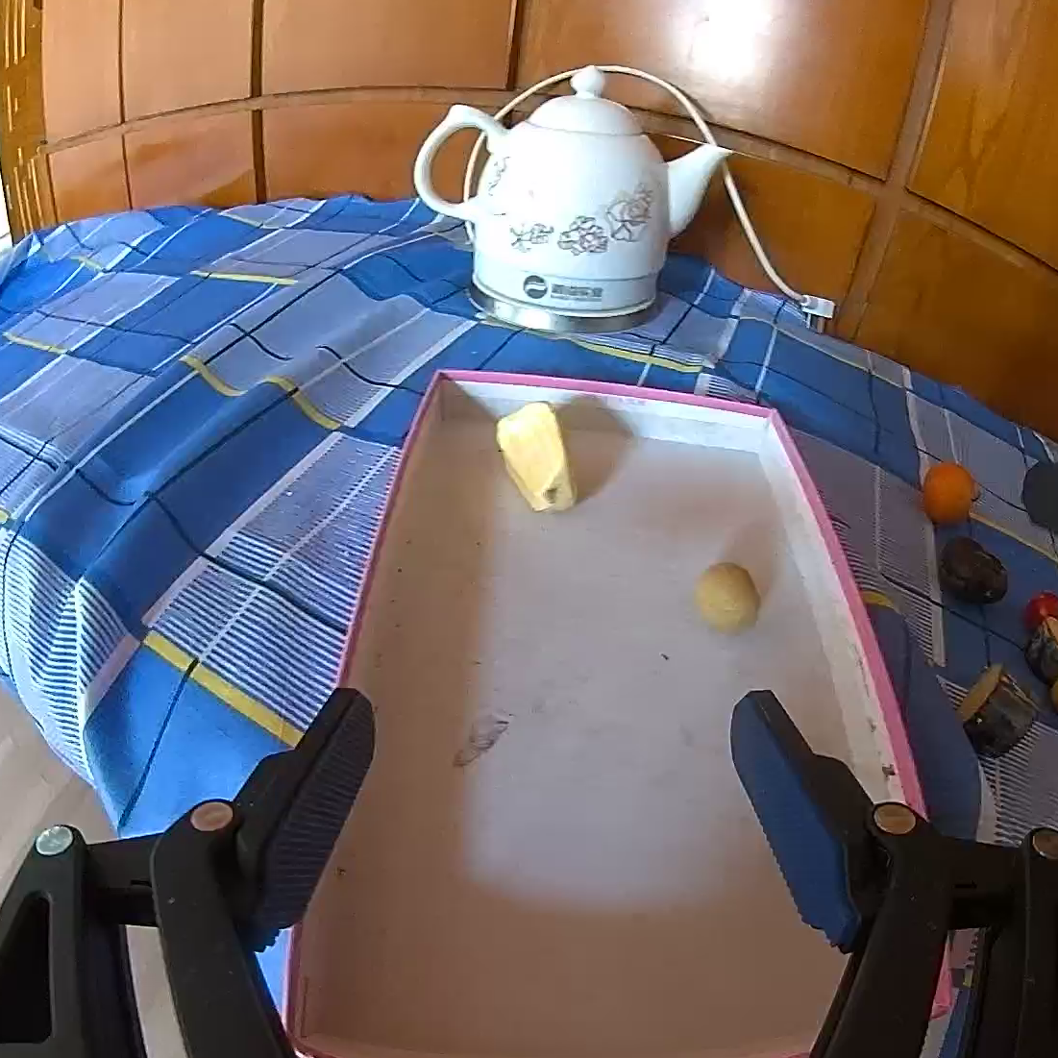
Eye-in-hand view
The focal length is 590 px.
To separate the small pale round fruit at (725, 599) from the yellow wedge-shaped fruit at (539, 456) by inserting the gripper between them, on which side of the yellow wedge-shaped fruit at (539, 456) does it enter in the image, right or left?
right

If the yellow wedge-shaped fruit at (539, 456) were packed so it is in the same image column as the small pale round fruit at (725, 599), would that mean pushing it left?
no

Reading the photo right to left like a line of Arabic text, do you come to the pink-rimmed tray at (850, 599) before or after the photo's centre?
before

